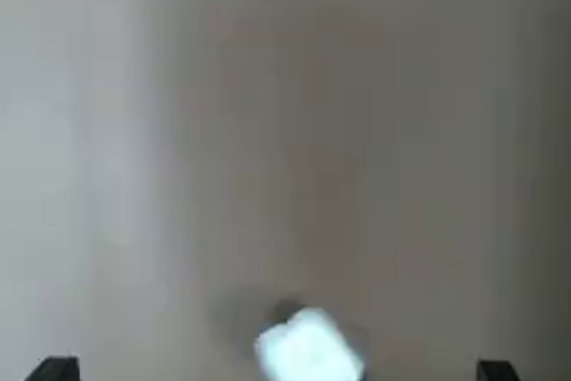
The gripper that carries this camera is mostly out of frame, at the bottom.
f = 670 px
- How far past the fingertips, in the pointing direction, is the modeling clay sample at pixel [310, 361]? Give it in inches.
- Something like 5.3 in.
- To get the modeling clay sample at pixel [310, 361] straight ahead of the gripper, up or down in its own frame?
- It's down in the gripper's frame.
